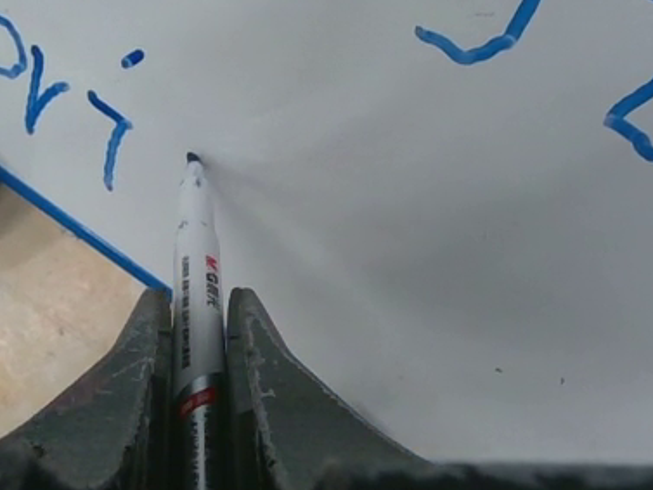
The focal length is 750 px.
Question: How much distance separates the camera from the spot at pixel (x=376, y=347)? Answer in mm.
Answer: 211 mm

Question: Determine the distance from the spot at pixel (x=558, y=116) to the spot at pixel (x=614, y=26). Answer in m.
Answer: 0.020 m

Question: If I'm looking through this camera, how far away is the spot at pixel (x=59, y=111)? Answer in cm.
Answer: 20.3 cm

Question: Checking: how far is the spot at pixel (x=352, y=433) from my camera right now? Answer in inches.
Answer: 3.1 in

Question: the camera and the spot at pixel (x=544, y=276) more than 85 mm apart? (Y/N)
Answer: Y

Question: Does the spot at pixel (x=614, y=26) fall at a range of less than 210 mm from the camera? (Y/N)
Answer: Y

